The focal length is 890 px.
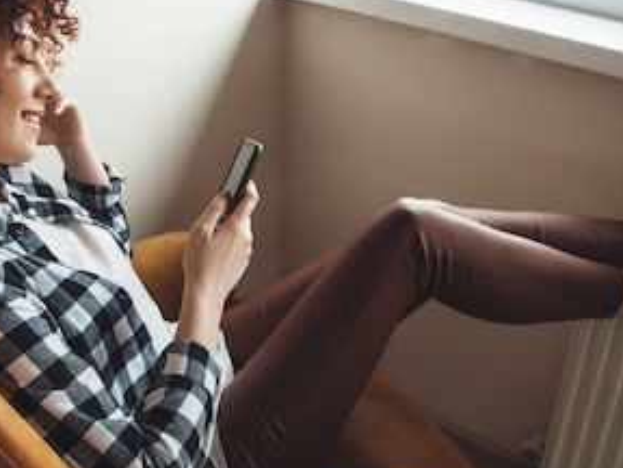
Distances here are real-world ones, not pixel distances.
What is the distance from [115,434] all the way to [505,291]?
61 cm

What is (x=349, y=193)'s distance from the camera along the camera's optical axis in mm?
1822

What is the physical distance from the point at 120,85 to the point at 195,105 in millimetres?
194

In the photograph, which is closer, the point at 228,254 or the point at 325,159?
the point at 228,254

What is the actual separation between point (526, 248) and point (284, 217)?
781 millimetres

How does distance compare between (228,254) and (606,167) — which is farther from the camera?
(606,167)

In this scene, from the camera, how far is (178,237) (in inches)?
56.7

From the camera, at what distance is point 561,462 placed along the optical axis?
1.54 metres

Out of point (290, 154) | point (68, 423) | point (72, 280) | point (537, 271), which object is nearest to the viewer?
point (68, 423)

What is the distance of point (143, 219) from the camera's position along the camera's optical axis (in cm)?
162

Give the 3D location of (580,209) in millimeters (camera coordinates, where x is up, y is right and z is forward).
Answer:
(41, 449, 1513)

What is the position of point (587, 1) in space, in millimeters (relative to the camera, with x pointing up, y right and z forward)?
(392, 464, 1534)

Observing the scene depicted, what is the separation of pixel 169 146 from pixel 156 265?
293 millimetres

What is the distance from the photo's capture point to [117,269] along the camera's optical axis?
120 centimetres

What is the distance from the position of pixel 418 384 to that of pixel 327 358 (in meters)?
0.75

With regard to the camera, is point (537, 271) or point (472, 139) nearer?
point (537, 271)

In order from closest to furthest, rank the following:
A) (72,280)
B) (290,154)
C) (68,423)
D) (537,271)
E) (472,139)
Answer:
(68,423)
(72,280)
(537,271)
(472,139)
(290,154)

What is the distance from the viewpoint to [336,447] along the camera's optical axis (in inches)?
50.8

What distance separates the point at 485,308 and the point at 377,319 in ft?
0.60

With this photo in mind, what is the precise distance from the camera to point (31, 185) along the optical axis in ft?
4.02

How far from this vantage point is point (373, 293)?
121 cm

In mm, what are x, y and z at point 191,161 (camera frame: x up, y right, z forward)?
(136, -226, 1667)

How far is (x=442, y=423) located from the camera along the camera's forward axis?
6.17 feet
